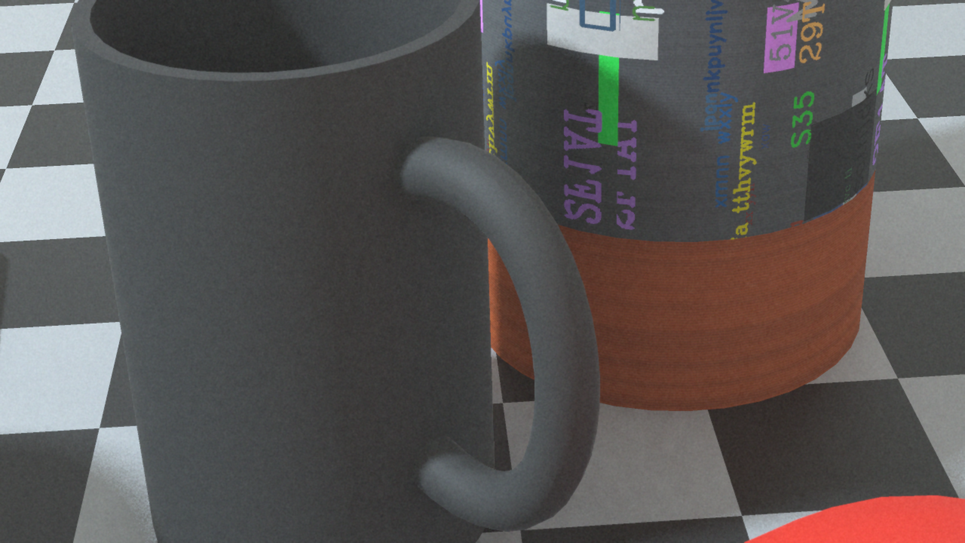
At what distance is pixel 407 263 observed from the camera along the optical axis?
26.3cm

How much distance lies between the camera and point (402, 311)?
267mm

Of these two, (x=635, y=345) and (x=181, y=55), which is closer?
(x=181, y=55)

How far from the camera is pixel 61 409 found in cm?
34.7

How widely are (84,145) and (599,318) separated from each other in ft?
0.62

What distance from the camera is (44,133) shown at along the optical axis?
1.530ft

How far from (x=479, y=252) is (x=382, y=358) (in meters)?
0.03

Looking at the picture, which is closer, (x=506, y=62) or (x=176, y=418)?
(x=176, y=418)

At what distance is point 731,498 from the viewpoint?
12.37 inches

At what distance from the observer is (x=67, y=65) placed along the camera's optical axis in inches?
20.01

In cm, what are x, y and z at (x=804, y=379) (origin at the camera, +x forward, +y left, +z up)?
(34.6, -6.8, -2.3)

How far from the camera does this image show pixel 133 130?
25.1 centimetres

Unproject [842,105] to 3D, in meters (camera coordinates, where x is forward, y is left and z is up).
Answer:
(0.317, -0.069, 0.032)

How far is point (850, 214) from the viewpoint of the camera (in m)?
0.34

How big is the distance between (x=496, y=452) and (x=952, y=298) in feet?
0.39

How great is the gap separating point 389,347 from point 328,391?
0.01 m

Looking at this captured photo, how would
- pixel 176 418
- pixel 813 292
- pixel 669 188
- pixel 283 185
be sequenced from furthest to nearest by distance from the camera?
pixel 813 292
pixel 669 188
pixel 176 418
pixel 283 185
